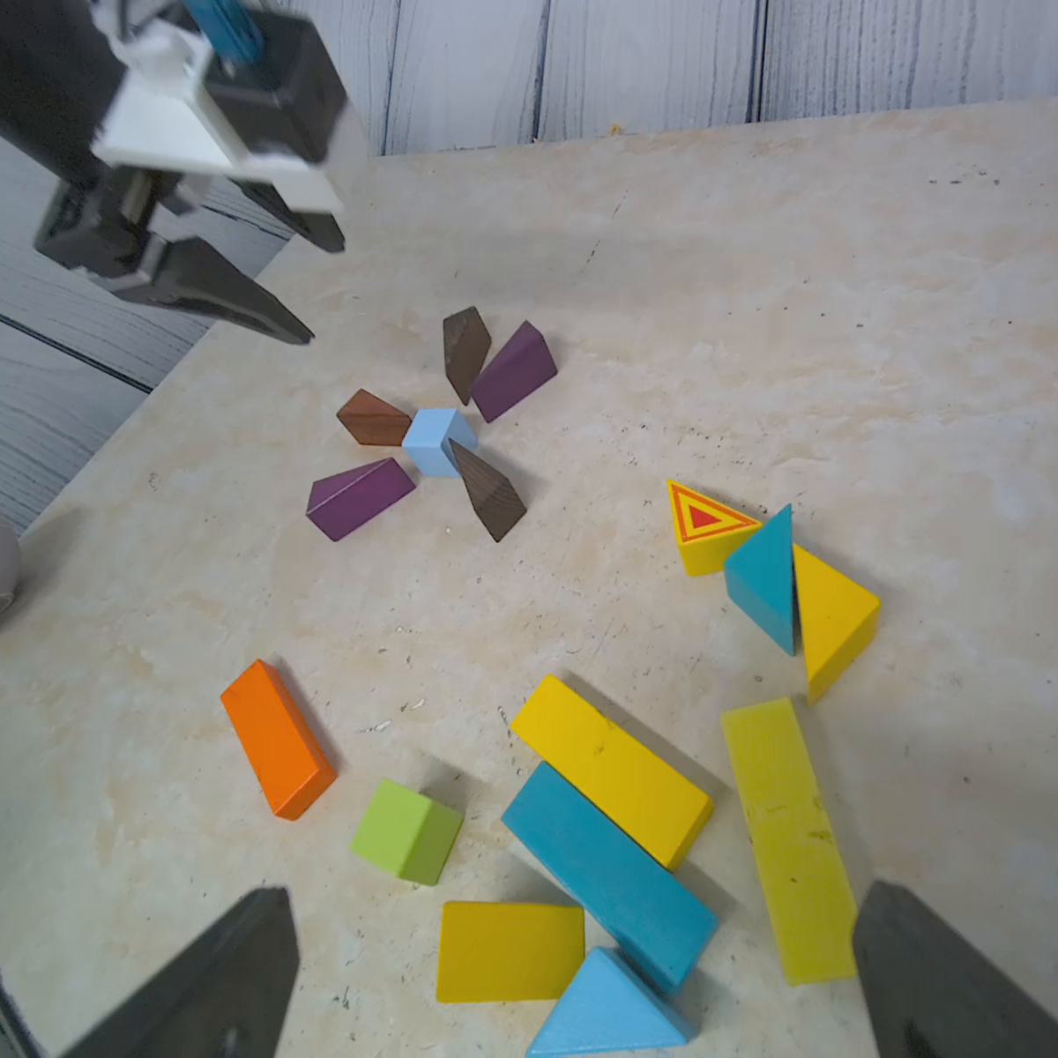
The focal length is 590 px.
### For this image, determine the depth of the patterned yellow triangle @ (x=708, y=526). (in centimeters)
Roughly 26.7 centimeters.

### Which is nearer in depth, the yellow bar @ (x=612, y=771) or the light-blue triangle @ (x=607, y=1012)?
I'd say the light-blue triangle.

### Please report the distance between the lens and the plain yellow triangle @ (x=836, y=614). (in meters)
Looks like 0.229 meters.

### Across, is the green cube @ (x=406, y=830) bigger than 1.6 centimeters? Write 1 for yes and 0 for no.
1

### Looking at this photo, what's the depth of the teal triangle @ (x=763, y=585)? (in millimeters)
The depth is 246 millimeters.

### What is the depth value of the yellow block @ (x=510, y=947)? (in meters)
Around 0.213 meters.

